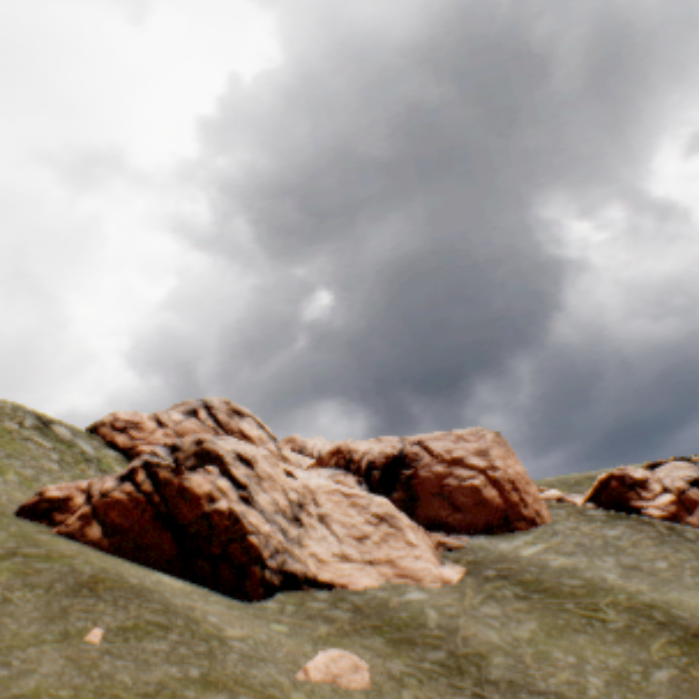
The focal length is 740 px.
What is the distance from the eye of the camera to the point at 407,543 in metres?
33.7

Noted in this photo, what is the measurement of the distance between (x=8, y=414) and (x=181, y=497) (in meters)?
23.8

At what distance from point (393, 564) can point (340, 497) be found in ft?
15.8

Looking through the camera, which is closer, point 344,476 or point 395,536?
point 395,536

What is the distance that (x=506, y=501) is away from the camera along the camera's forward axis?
38597 millimetres

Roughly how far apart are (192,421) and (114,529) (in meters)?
26.8

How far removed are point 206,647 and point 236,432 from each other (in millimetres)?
36148

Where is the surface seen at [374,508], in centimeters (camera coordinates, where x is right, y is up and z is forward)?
(106, -702, 3581)

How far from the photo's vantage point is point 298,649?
24.7 meters

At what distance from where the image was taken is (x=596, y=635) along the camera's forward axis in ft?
87.3

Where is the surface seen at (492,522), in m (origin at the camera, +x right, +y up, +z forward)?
(6.81, -8.01, 37.91)

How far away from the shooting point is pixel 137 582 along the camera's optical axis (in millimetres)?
26353

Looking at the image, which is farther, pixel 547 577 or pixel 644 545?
pixel 644 545

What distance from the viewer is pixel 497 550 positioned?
3511 cm

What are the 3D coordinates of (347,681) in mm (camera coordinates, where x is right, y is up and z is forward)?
(-149, -9274, 23081)

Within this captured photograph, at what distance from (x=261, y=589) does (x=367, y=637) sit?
5.06 metres

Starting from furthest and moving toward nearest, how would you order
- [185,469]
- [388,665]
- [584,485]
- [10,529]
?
[584,485], [185,469], [10,529], [388,665]

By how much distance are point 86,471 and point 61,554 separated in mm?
21398

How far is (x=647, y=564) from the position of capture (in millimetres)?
32977

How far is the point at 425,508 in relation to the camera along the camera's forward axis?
38.8 m

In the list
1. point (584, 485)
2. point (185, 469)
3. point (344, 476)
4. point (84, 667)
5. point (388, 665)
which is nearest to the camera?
point (84, 667)

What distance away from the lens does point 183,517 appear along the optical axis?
31459mm
